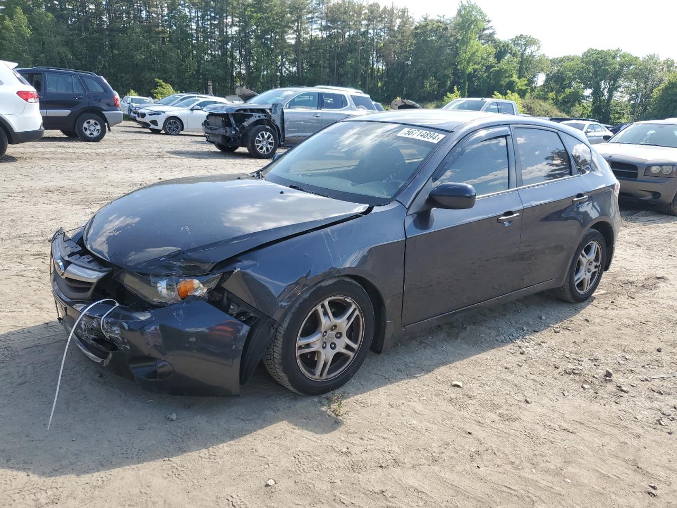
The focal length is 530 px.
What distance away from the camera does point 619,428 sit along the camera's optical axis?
3123 millimetres

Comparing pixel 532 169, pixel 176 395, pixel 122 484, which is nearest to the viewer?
pixel 122 484

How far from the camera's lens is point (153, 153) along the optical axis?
1357 centimetres

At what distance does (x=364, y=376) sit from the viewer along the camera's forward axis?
3477 mm

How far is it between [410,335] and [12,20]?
80.4 metres

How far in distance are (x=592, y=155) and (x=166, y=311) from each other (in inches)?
166

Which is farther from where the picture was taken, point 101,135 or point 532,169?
point 101,135

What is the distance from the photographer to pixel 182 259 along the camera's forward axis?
276cm

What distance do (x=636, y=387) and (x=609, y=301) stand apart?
177 centimetres

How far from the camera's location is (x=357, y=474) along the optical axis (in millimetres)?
2547

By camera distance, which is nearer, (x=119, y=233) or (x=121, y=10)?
(x=119, y=233)

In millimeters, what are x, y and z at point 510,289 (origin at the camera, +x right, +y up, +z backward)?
(1367, -279, -4191)

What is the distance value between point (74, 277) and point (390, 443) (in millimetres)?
1974

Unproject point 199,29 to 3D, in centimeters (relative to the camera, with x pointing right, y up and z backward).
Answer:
(-1974, 3185, -7506)

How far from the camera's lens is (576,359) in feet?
13.1

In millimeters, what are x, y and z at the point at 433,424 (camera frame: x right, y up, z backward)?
(544, -972, -3010)

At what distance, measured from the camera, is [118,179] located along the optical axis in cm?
949

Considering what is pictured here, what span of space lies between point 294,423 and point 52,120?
14179 millimetres

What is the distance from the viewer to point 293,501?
2342 millimetres

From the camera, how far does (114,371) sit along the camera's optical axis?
283 cm

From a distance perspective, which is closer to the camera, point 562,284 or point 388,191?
point 388,191

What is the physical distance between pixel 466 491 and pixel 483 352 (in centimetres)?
161

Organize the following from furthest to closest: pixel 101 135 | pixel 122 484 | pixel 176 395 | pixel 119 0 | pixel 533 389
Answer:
pixel 119 0 > pixel 101 135 > pixel 533 389 > pixel 176 395 > pixel 122 484
